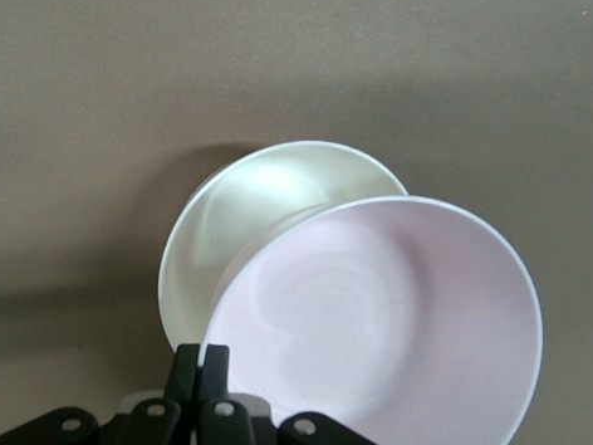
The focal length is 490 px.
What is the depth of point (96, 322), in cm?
23.3
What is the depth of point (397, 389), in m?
0.20
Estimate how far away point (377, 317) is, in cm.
19.7
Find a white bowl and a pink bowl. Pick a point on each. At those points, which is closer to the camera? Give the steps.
White bowl: at (241, 218), depth ~ 22.9 cm
Pink bowl: at (380, 331), depth ~ 19.8 cm
Compare the depths: 19.8 < 22.9
Answer: pink bowl
